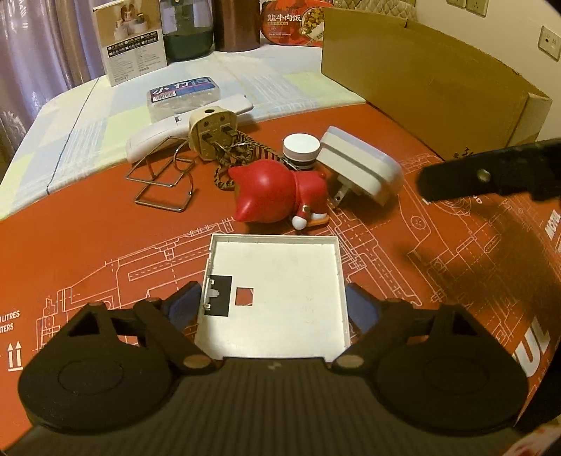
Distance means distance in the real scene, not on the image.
Prompt: Length of the straight line joining the spot at pixel [171, 265] and the spot at pixel [240, 6]? Roughly is fine.
Response: Just about 22 in.

Prompt: I'd like to know which is nearer the camera: the spot at pixel [318, 191] or the spot at pixel [101, 145].
Response: The spot at pixel [318, 191] is in front.

Prompt: Tell me how far into the scene the spot at pixel [171, 265] sits, measured from the camera. Roughly is fine.
Response: It's about 7 in away.

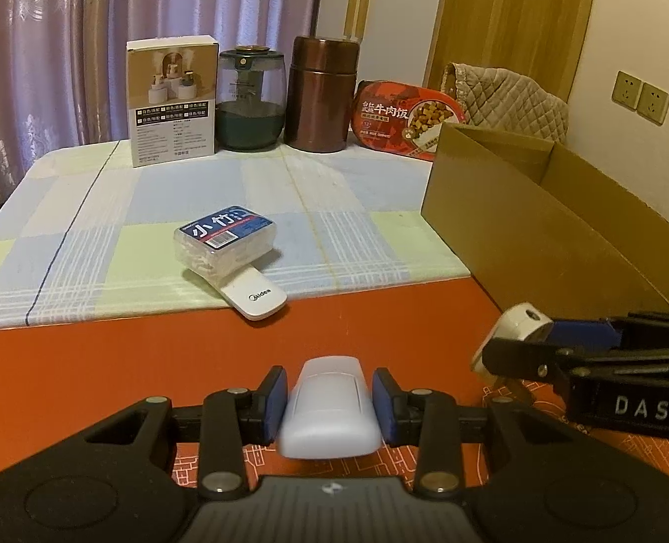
Prompt: Length of the straight line joining the spot at pixel [439, 319] and the spot at pixel [173, 483]? Roughly is fine.
Response: Just about 12 in.

Prompt: I'd like to know which is nearer the camera: the spot at pixel [269, 84] or the spot at pixel [179, 279].
Response: The spot at pixel [179, 279] is in front.

Prompt: Tell me how far into the scene the spot at pixel [126, 175] sits, measured from the camera. Roughly is fine.
Response: It's about 18 in away.

